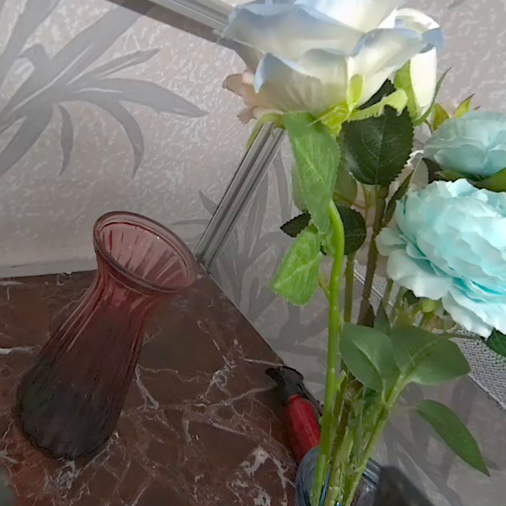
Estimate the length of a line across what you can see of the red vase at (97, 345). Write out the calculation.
True size: about 22.6 cm
Endpoints: (45, 451), (159, 224)
Size in pixels = sqrt((159 - 45)^2 + (451 - 224)^2) = 254 px
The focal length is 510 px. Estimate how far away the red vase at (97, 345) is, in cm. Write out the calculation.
Distance from the camera = focal length * true size / size in pixels = 510 * 22.6 / 254 = 45.4 cm
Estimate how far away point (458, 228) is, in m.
0.228
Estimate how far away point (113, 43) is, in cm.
61.7
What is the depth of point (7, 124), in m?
0.591
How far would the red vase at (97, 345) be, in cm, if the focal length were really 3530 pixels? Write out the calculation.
Distance from the camera = focal length * true size / size in pixels = 3530 * 22.6 / 254 = 314.1 cm
